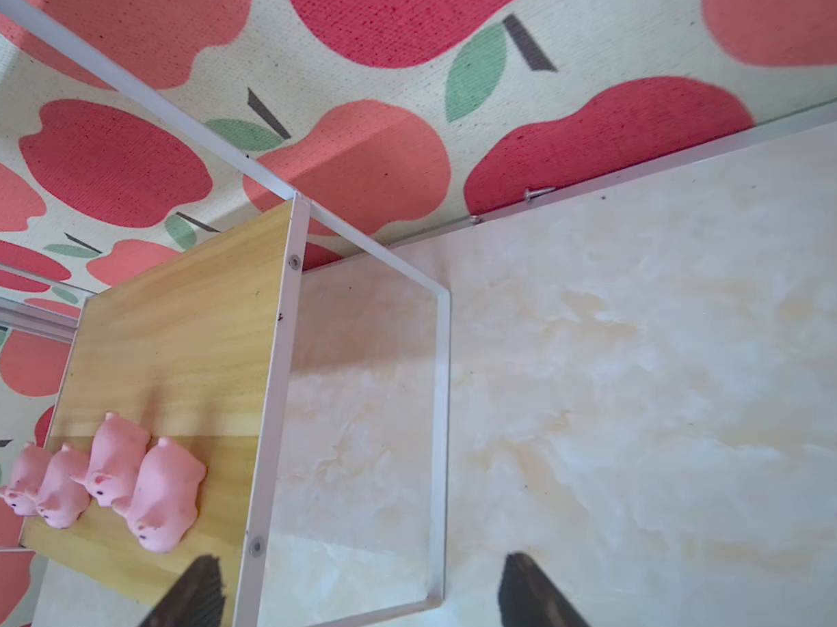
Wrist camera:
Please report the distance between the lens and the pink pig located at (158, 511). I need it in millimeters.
208
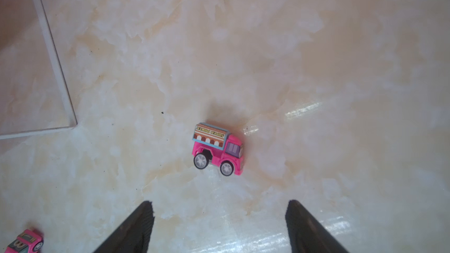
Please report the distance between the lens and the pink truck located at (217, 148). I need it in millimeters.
148
